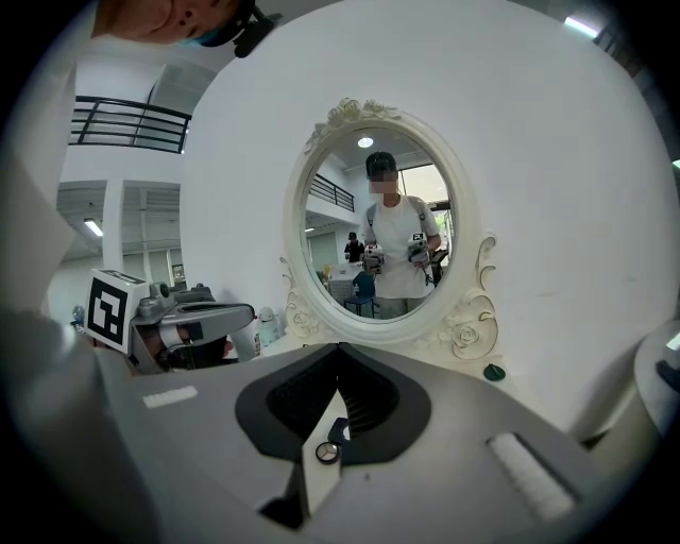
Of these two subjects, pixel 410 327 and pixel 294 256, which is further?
pixel 294 256

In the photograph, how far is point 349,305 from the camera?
500mm

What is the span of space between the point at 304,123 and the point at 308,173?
0.652ft

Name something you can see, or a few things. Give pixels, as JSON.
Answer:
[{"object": "round pot", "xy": [327, 453]}]

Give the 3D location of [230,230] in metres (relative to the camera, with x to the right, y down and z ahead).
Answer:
(-0.573, -0.197, 0.747)

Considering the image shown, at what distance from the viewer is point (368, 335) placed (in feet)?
1.418

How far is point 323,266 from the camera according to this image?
20.89 inches

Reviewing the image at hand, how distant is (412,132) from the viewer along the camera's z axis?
0.989ft

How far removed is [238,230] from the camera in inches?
27.62

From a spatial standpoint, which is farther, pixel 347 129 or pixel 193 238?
pixel 193 238

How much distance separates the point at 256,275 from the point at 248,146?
2.052 ft

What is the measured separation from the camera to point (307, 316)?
53.9 centimetres

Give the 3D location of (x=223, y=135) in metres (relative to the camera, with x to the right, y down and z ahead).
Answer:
(-0.744, -0.856, 0.729)

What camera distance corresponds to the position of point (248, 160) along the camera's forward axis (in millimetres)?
608

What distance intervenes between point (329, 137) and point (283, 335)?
0.744 meters

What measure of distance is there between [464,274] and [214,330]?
0.437 meters

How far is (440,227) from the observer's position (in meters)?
0.341

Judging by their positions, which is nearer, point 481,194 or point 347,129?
point 481,194
